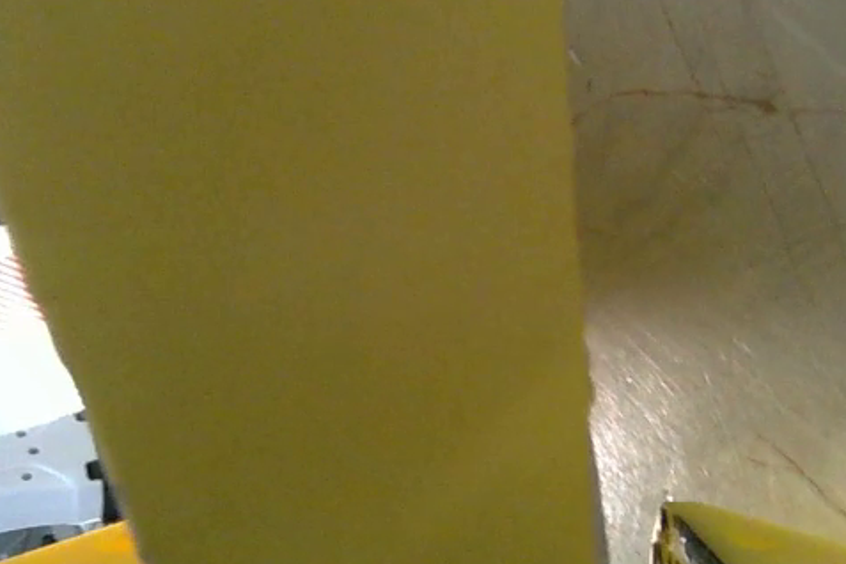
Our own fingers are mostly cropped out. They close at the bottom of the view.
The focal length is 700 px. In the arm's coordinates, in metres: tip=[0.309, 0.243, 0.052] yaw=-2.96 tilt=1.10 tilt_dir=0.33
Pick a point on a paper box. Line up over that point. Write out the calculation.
Paper box: at (311, 240)
Going straight down, the gripper lands at: (681, 426)
Gap right in the picture ≈ 0.007 m, after correcting for the viewing angle (in raw pixels, the point is left of the landing spot)
Gap up in the picture ≈ 0.054 m
Picture right, in the arm's axes = (cos(yaw), sin(yaw)) = (cos(-2.96), sin(-2.96)) = (-0.984, -0.181)
Picture up, in the arm's axes = (-sin(yaw), cos(yaw)) = (0.181, -0.984)
Move = gap right × picture right + gap up × picture up = 0.007 × (-0.984, -0.181) + 0.054 × (0.181, -0.984) = (0.003, -0.054) m
New position = tip + move = (0.309, 0.243) + (0.003, -0.054) = (0.312, 0.189) m
Length of the move = √(0.003² + (-0.054)²) = 0.054 m
Already lined up (within 0.02 m)? 0.054 ≥ 0.02, so no
